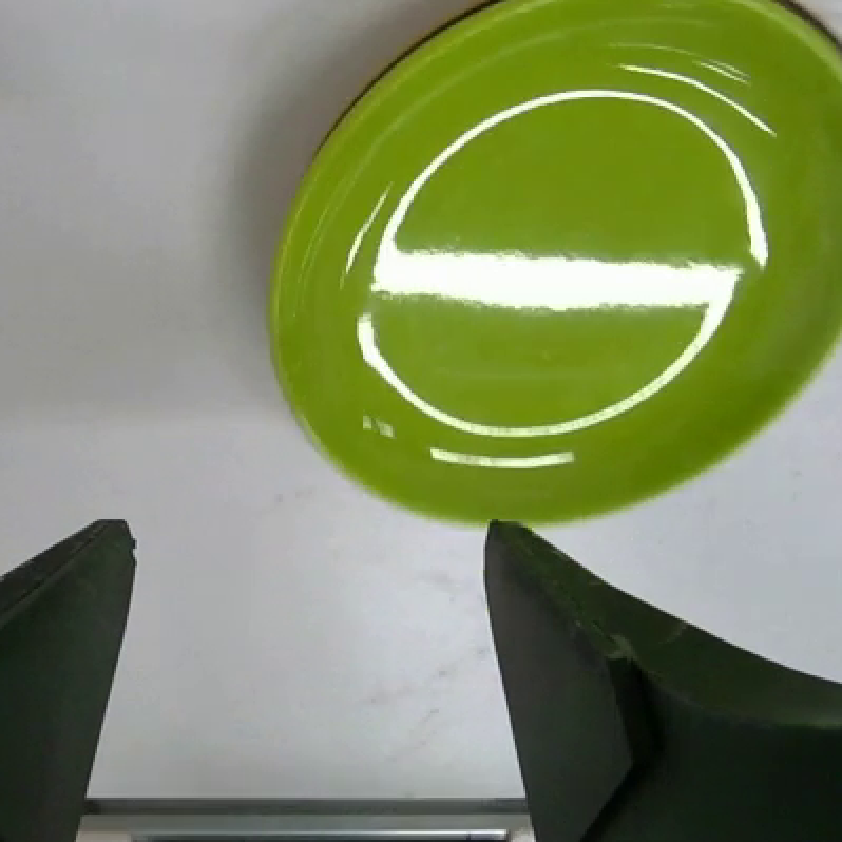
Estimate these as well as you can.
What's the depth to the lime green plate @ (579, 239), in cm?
about 21.1 centimetres
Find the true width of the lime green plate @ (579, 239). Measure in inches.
about 5.9 inches
